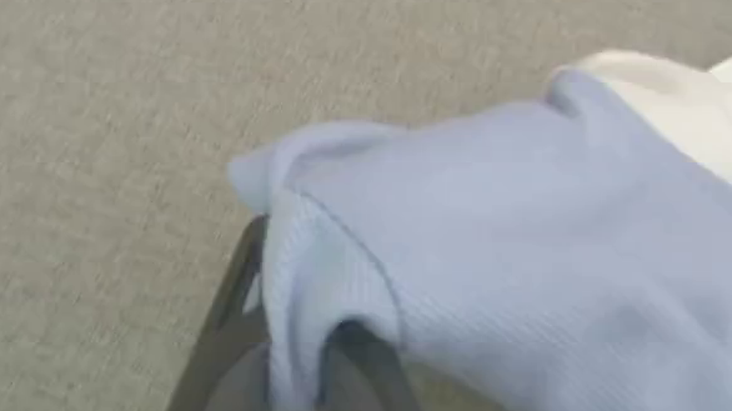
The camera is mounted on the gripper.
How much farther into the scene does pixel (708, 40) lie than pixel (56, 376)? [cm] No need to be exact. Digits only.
11
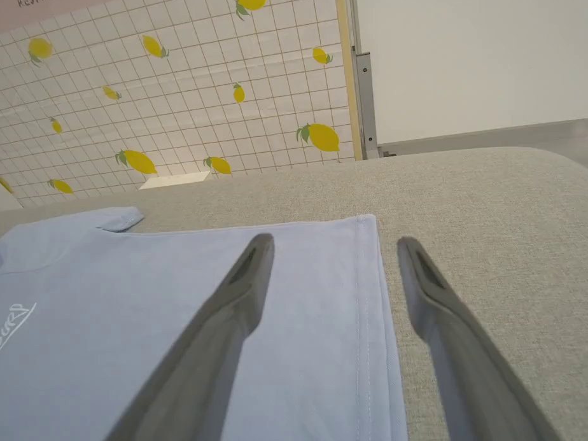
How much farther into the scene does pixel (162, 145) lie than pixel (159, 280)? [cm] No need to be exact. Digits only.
70
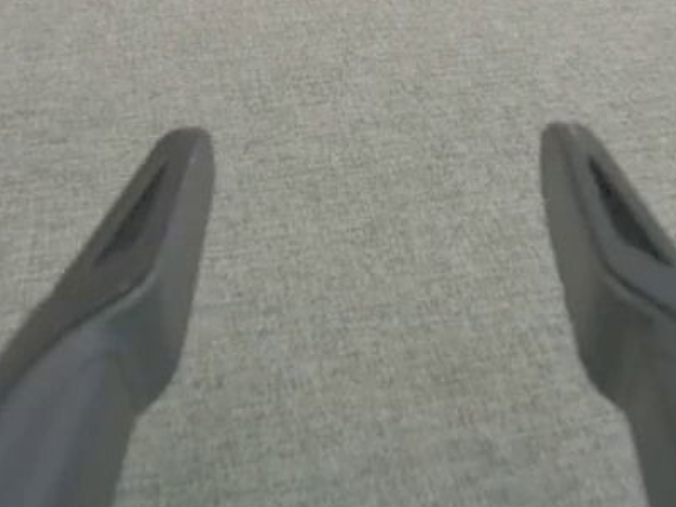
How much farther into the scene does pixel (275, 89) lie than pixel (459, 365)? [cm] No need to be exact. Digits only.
5
